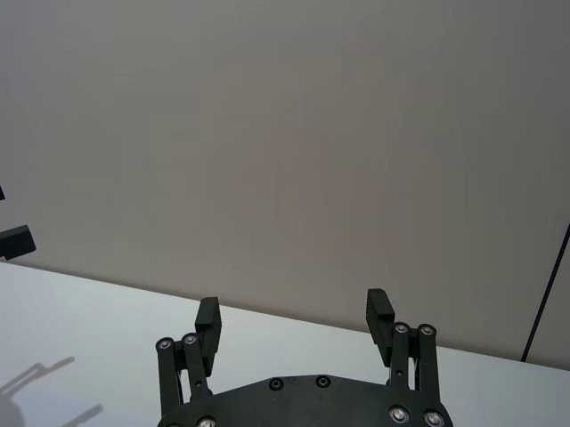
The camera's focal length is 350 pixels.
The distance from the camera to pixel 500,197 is 38.0 centimeters.
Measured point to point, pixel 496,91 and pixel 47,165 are 57.3 centimeters apart.
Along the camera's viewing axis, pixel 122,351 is 40.5 centimeters out.
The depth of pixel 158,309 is 47.8 centimeters.
